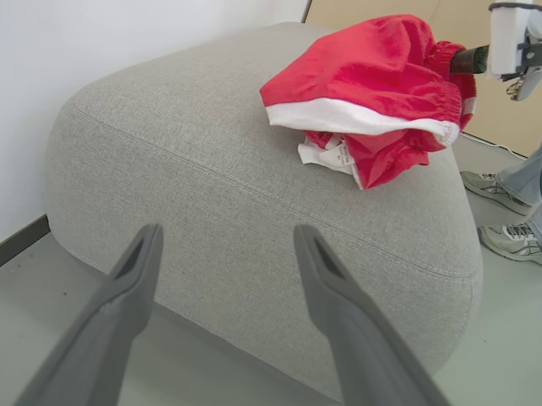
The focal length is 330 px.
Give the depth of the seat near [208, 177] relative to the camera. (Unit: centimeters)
31.9

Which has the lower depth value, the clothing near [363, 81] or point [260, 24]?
clothing near [363, 81]

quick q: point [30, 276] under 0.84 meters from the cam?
yep

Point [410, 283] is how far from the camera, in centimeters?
30.9

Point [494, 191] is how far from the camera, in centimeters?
120.0

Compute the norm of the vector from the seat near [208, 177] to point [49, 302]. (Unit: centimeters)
35.1

